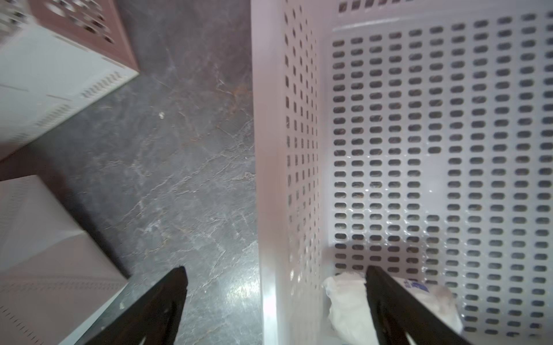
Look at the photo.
[INFO] the white perforated basket at [404, 94] separation from fingertips: 180 mm
